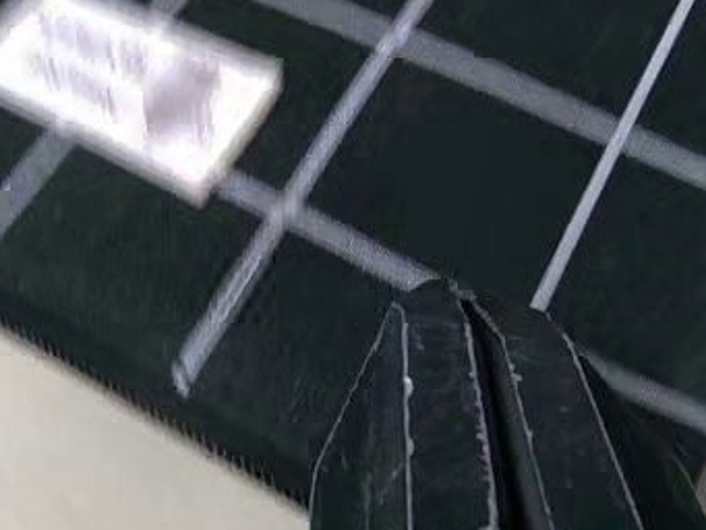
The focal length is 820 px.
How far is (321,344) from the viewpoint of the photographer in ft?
0.36

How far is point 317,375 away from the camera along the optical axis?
0.352 ft

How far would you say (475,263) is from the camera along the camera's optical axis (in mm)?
111

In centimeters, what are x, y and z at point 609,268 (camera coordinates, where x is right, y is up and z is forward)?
(3.5, 0.0, 11.0)

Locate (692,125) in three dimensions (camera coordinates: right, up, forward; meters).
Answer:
(0.051, 0.021, 0.118)

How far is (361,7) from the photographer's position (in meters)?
0.13

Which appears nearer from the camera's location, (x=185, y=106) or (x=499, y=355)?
(x=499, y=355)

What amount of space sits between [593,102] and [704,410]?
0.157 ft

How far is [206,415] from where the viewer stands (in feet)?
0.36

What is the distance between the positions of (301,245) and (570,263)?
0.04 meters

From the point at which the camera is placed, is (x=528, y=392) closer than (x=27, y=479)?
Yes

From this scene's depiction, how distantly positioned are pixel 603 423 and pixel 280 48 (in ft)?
0.28

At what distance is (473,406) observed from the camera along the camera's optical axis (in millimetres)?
68

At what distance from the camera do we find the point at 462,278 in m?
0.11

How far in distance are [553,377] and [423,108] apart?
0.06 meters

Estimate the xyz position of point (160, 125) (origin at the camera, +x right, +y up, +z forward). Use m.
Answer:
(-0.029, 0.022, 0.126)

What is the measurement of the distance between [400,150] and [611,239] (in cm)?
3.3

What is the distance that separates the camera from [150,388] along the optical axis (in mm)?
114

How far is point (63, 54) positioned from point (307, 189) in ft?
0.16

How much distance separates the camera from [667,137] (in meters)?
0.12

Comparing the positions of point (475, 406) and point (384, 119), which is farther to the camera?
point (384, 119)
